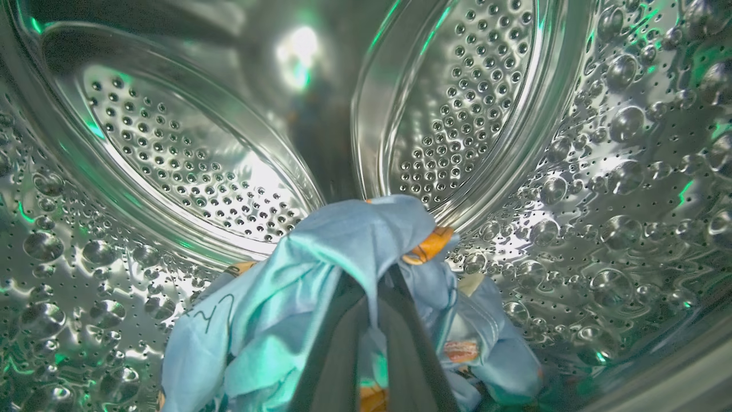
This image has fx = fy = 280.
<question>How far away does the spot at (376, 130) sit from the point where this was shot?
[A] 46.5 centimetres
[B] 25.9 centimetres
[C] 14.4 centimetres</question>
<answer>[B]</answer>
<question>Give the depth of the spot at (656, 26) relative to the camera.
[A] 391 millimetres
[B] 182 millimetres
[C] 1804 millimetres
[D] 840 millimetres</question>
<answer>[B]</answer>
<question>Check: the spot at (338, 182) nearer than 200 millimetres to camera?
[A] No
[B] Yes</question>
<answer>[A]</answer>
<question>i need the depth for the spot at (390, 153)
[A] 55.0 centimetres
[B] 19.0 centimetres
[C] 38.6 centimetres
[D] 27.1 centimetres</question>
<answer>[D]</answer>
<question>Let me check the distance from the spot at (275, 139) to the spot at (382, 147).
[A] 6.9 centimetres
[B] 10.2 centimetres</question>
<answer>[B]</answer>
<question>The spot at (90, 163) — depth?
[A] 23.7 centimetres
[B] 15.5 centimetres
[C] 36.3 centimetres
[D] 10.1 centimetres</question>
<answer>[A]</answer>
